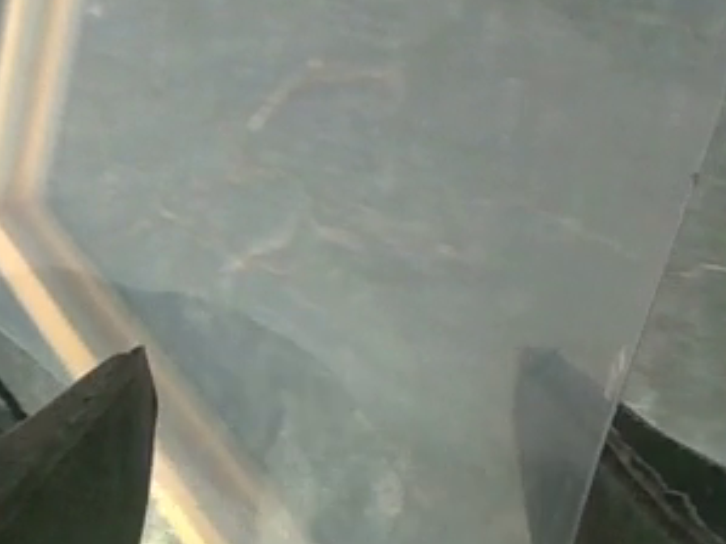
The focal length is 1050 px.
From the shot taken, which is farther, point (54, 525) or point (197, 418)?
point (197, 418)

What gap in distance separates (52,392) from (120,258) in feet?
0.24

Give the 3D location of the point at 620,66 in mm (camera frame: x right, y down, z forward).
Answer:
(47, -37, 191)

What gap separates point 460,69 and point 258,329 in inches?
3.83

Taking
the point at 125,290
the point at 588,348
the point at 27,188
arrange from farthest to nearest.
the point at 27,188, the point at 125,290, the point at 588,348

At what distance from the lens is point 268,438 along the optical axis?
0.922 ft

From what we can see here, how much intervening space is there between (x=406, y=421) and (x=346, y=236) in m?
0.05

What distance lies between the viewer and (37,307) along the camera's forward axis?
1.151 ft

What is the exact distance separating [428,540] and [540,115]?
0.10 metres

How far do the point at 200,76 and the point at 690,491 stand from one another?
238mm

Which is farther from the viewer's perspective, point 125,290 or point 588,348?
point 125,290

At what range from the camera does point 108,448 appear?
0.384ft

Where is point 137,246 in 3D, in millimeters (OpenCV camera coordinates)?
(-73, -8, 337)

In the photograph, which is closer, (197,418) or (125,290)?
(197,418)

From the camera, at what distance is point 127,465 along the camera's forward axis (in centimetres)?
12.7

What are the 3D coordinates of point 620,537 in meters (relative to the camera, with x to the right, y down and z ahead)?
(0.023, 0.024, 0.095)

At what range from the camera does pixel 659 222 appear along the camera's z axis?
7.31 inches

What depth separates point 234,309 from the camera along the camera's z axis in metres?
0.29

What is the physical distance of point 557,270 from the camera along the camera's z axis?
0.668ft

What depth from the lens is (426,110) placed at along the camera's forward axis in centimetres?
23.1

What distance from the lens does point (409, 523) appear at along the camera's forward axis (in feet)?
0.78

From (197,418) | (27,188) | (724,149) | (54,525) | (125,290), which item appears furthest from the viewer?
(27,188)

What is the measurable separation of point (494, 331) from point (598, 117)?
0.05 meters
